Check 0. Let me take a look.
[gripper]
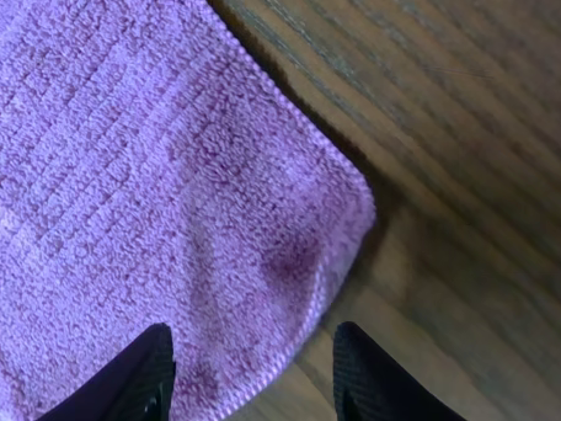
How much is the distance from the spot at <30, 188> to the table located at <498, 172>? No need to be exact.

about 14 cm

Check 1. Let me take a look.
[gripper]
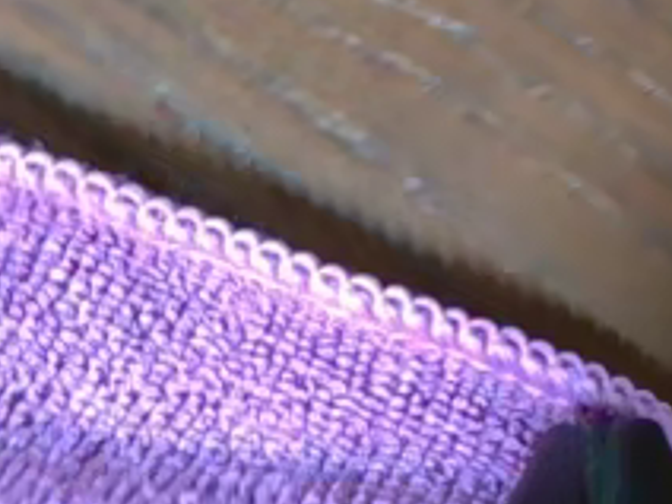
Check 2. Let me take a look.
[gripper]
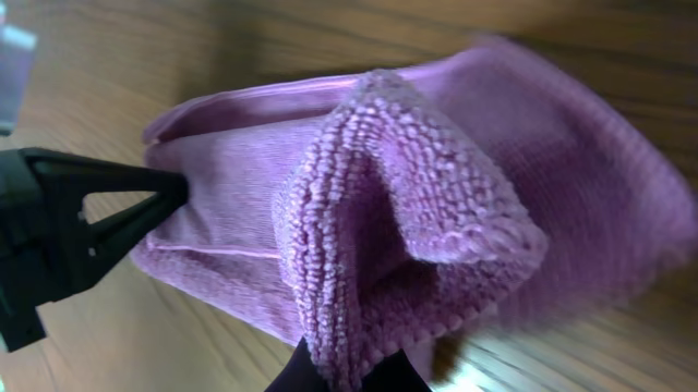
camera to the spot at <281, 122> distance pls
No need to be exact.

about 17 cm

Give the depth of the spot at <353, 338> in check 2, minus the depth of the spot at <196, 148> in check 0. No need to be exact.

-5 cm

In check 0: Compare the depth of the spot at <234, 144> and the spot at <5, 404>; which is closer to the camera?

the spot at <234, 144>

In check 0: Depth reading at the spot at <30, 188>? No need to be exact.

about 13 cm

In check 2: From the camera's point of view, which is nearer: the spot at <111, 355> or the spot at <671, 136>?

the spot at <671, 136>

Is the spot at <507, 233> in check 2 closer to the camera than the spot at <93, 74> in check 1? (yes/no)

yes

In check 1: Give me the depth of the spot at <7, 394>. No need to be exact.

about 11 cm

